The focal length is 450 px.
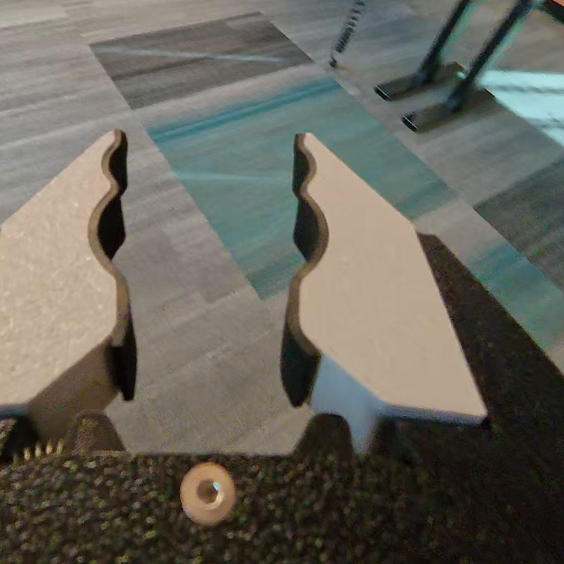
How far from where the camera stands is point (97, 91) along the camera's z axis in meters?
1.534

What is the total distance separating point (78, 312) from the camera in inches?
2.93

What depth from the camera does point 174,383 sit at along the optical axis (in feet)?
3.808

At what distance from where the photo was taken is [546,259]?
1719 mm

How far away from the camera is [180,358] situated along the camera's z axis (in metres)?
1.192

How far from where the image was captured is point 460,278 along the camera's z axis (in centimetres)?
9.1

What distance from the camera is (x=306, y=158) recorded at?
0.118 meters

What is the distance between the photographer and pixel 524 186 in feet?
6.202

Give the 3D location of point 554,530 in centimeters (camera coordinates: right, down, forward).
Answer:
(2.9, 2.6, 6.3)

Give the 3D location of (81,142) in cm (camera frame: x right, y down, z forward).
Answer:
(-69.5, -48.2, 140.9)

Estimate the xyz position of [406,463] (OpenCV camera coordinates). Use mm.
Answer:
(15, 22, 67)

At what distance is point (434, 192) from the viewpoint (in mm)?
1748
